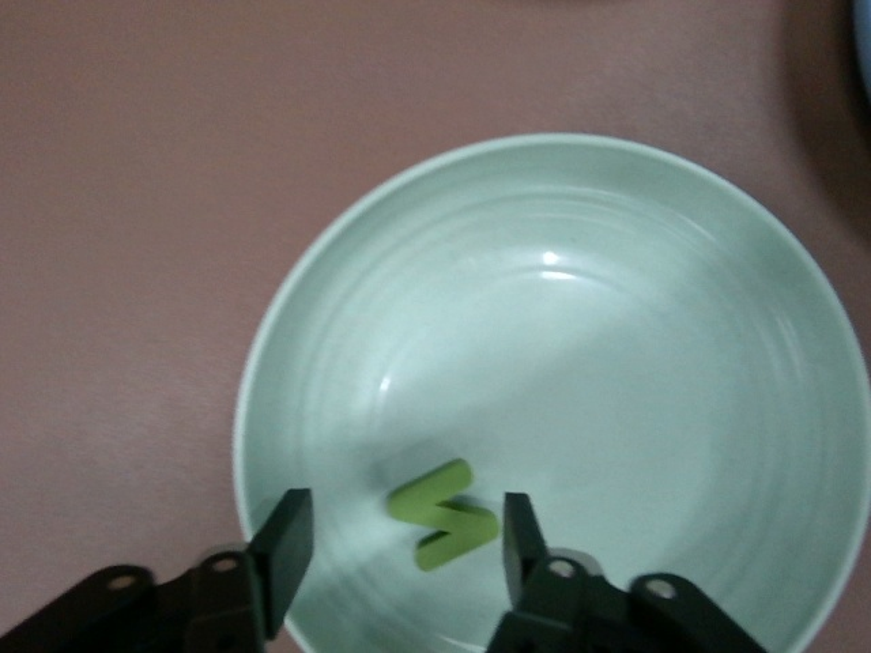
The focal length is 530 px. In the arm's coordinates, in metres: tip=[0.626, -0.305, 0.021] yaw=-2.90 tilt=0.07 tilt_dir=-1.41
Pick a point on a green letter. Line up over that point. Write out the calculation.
Green letter: at (442, 514)
Where the gripper would land: (409, 514)
Error right in the image ≈ 0.011 m
Error up in the image ≈ -0.001 m
Image right, in the arm's axes = (cos(yaw), sin(yaw)) = (cos(-2.90), sin(-2.90)) = (-0.971, -0.239)
Image up, in the arm's axes = (-sin(yaw), cos(yaw)) = (0.239, -0.971)
Move = error right × image right + error up × image up = 0.011 × (-0.971, -0.239) + (-0.001) × (0.239, -0.971) = (-0.011, -0.002) m
New position = tip + move = (0.626, -0.305) + (-0.011, -0.002) = (0.615, -0.307) m
Length of the move = √((-0.011)² + (-0.002)²) = 0.011 m
Lined up before the move (within 0.02 m)? 0.011 < 0.02, so yes
